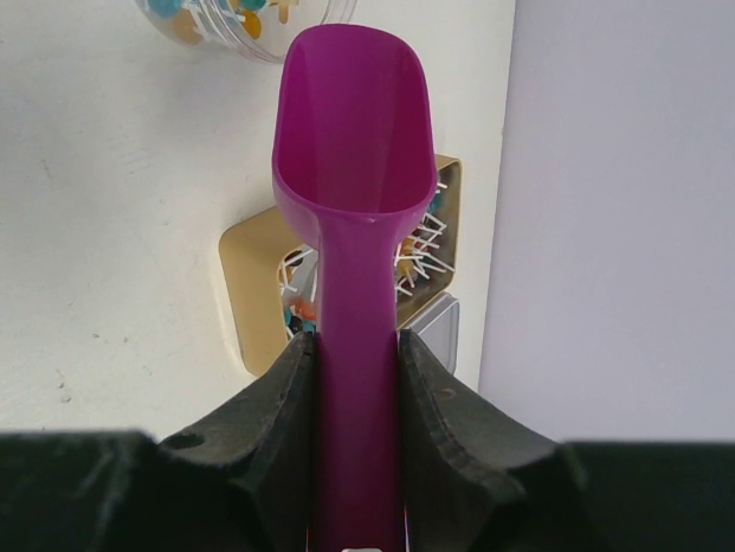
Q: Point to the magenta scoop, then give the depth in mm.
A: <352, 122>, 204 mm
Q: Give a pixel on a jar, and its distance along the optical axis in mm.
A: <239, 14>, 242 mm
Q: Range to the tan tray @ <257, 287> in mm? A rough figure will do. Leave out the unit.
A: 288
